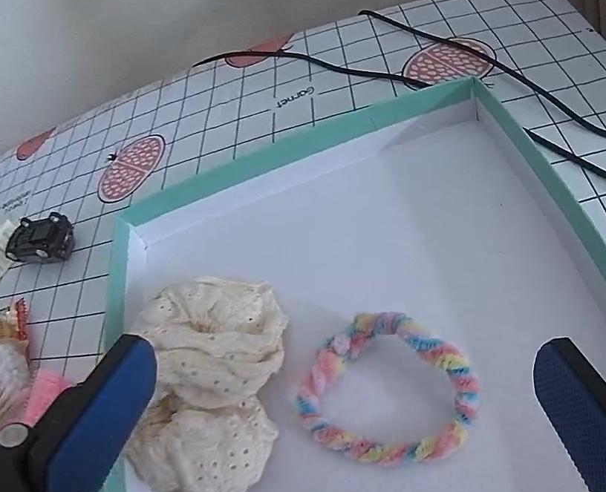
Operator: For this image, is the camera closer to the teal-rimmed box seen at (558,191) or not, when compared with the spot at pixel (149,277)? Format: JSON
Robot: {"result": true}
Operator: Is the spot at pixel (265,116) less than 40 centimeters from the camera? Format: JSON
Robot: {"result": true}
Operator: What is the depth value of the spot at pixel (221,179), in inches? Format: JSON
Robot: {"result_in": 10.4}
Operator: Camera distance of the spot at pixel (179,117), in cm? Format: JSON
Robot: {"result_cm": 37.0}
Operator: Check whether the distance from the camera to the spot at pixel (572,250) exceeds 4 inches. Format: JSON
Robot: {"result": true}
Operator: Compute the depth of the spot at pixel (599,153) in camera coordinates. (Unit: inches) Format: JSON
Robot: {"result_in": 8.3}
